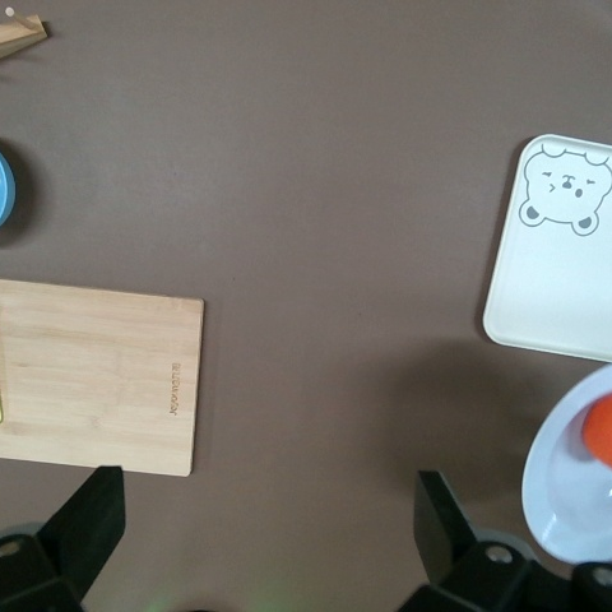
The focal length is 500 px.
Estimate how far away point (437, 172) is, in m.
0.613
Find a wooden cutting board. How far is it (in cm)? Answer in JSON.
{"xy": [97, 366], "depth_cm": 63.1}
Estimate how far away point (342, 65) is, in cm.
59.1
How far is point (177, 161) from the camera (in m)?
0.605
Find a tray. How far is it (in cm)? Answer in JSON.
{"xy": [596, 281], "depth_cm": 63.5}
